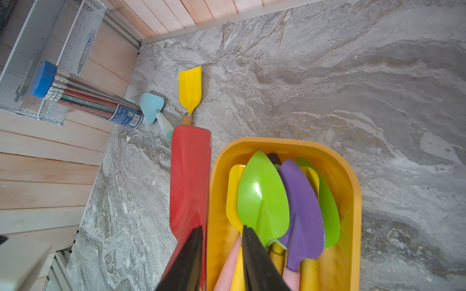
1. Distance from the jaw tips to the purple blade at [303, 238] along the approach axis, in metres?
about 0.052 m
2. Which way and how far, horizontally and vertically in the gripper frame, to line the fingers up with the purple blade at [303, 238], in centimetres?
8.5 cm to the right / 7.6 cm down
